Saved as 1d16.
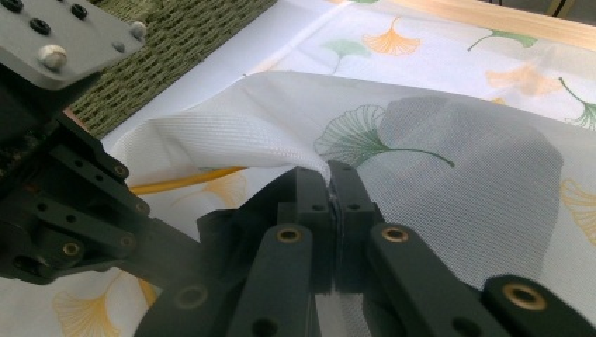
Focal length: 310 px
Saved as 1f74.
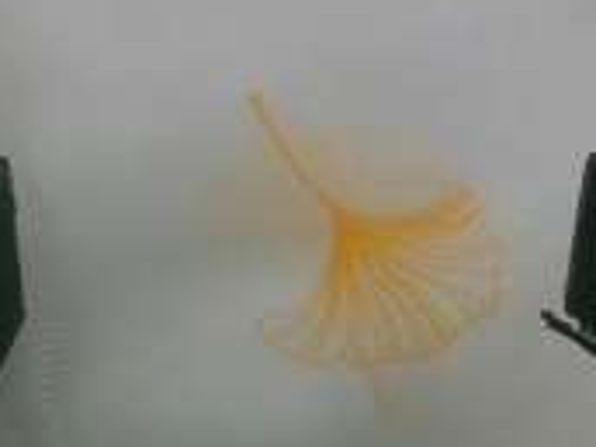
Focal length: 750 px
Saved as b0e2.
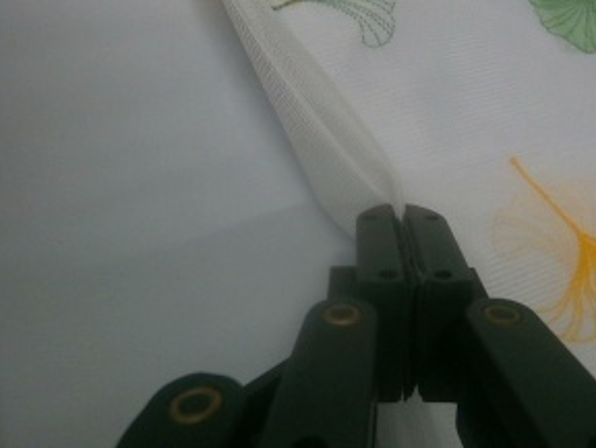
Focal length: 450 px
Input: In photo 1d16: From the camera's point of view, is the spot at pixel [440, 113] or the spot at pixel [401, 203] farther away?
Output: spot at pixel [440, 113]
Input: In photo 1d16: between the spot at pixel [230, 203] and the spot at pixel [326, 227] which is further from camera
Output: spot at pixel [230, 203]
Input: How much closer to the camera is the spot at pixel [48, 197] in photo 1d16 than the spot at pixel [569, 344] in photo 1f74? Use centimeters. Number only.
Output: 4
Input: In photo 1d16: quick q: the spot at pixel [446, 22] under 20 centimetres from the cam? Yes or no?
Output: no
